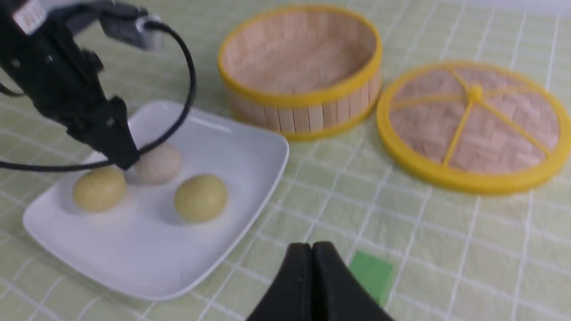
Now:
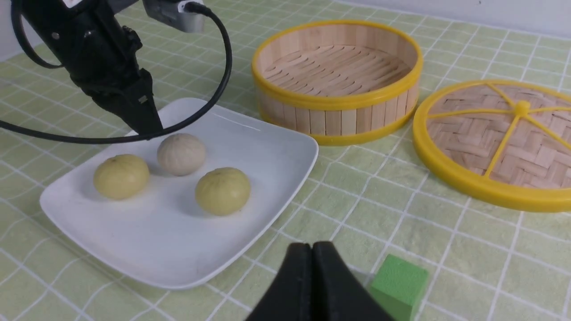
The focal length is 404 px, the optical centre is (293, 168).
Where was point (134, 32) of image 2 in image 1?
[94, 54]
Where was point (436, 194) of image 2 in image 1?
[401, 184]
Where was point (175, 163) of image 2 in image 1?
[151, 173]
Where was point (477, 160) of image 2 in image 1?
[436, 148]
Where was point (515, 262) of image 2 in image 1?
[473, 248]
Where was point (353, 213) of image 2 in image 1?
[324, 209]
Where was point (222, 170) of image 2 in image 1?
[199, 178]
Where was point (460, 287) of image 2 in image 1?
[423, 274]
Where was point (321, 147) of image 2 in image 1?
[291, 144]
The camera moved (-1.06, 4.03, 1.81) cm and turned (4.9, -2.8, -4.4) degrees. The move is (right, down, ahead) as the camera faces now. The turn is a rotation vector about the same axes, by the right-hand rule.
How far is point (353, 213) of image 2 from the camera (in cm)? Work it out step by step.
In image 1: (324, 209)
Lens distortion: small
With the camera's turn undone = (324, 209) rotated by (-4.9, 2.8, 4.4) degrees = (340, 248)
Shift in y = 248 − 213 = 35 px
Pixels from centre = 248 − 168 = 80 px
Depth = (focal length × move down − pixels from centre × move ahead) / shift = (404 × 4.03 − 80 × 1.81) / 35 = (1628.12 − 144.8) / 35 = 1483.32 / 35 = 42.4 cm
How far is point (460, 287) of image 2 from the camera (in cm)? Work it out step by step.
In image 1: (423, 274)
Lens distortion: small
With the camera's turn undone = (423, 274) rotated by (-4.9, 2.8, 4.4) degrees = (439, 325)
Shift in y = 325 − 287 = 38 px
Pixels from centre = 325 − 168 = 157 px
Depth = (focal length × move down − pixels from centre × move ahead) / shift = (404 × 4.03 − 157 × 1.81) / 38 = (1628.12 − 284.17) / 38 = 1343.95 / 38 = 35.4 cm
